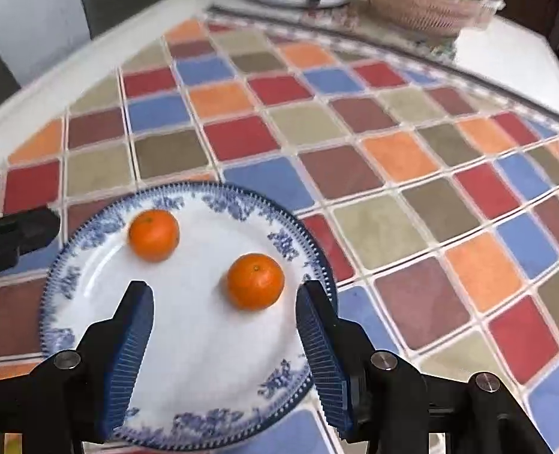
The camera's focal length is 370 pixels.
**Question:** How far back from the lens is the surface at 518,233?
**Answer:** About 0.325 meters.

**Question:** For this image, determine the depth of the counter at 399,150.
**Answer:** About 0.382 meters.

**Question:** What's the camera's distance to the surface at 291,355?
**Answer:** About 0.236 meters.

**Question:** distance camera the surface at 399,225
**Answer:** About 0.321 meters.

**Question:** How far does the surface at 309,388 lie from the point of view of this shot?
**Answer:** About 0.218 meters.

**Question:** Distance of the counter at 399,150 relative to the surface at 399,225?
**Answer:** About 0.104 meters.

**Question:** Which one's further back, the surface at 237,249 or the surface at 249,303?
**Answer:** The surface at 237,249.

